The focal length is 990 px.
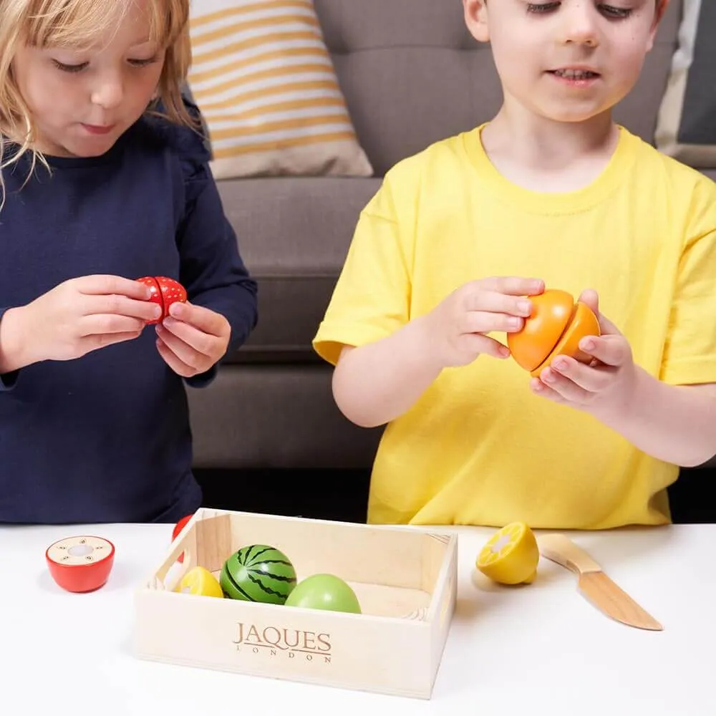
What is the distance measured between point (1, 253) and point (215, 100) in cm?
110

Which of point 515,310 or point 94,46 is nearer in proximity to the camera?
point 515,310

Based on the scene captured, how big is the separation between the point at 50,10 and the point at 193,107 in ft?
0.96

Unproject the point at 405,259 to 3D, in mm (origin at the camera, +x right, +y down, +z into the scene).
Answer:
(52, -107, 1078)

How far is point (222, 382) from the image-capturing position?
77.2 inches

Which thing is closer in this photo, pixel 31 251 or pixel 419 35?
pixel 31 251

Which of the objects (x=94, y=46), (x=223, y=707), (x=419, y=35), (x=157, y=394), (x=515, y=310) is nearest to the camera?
(x=223, y=707)

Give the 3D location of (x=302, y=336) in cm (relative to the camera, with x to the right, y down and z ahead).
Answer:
(-10, -4, 188)

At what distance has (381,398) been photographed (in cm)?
100

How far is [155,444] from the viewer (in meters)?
1.17

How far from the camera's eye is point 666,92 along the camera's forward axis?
2217 mm

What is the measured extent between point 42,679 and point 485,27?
2.50ft

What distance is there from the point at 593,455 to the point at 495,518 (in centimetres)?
13

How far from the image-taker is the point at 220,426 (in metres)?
2.00

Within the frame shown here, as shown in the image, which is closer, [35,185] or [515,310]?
[515,310]

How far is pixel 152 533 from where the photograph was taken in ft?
2.98

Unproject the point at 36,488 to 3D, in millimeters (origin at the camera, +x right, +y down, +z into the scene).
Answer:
(-361, 147, 1114)

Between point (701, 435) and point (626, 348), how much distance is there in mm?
200

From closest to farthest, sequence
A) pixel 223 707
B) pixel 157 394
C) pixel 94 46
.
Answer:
1. pixel 223 707
2. pixel 94 46
3. pixel 157 394

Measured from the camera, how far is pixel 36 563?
85cm

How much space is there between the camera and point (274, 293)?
1832 mm

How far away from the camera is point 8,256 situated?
3.52 ft

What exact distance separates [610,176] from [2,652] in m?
0.75
